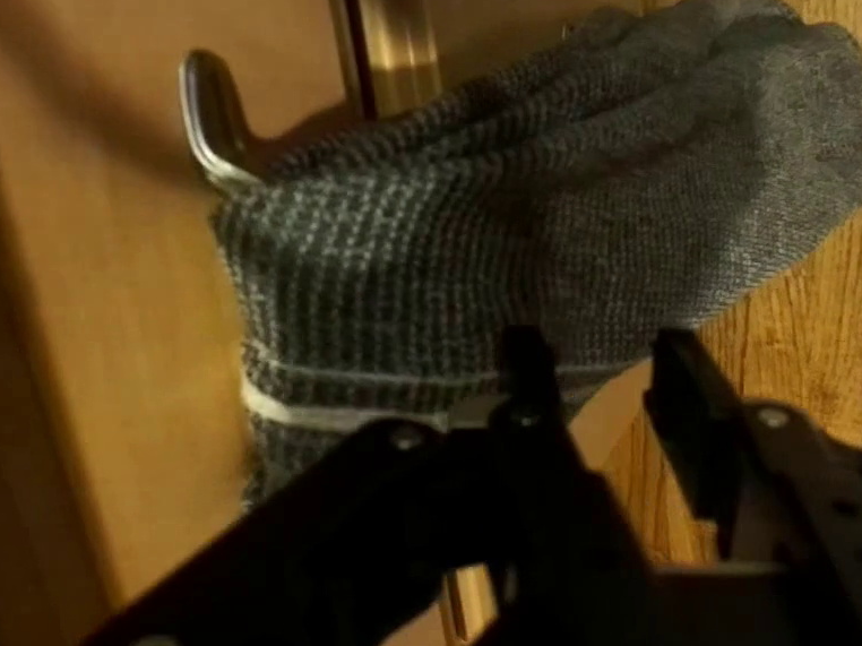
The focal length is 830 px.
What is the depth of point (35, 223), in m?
0.148
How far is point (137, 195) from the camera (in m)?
0.167
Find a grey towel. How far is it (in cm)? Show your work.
Position in the image: (610, 183)
Edges: (470, 83), (607, 379)
Apparent span = √((607 - 470)² + (379 - 83)²) = 326 px
Physical span ≈ 9.1 cm
Distance = focal length · physical span / apparent span = 830 · 9.1 / 326 = 23.2 cm
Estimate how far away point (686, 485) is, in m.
0.151
